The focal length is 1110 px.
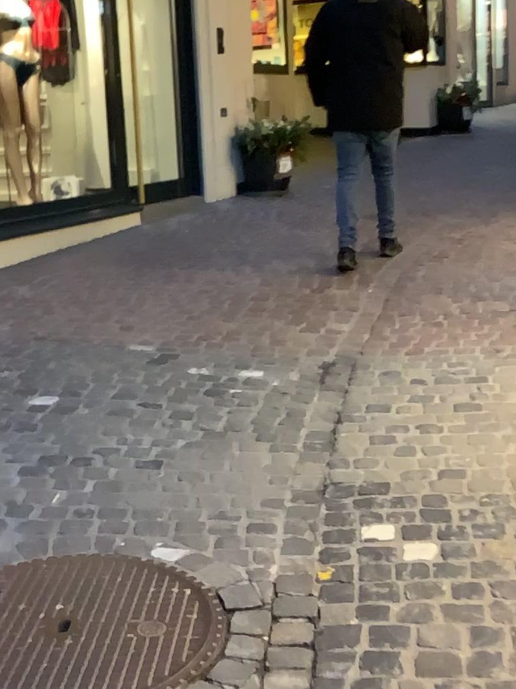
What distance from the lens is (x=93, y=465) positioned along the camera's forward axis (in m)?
3.44

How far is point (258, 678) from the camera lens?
2322 millimetres

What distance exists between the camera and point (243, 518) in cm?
307

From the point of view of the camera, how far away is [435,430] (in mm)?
3664

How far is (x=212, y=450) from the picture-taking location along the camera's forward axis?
3.56 metres

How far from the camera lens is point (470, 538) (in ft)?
9.42

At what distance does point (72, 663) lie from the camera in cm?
238

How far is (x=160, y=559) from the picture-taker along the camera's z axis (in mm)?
2838
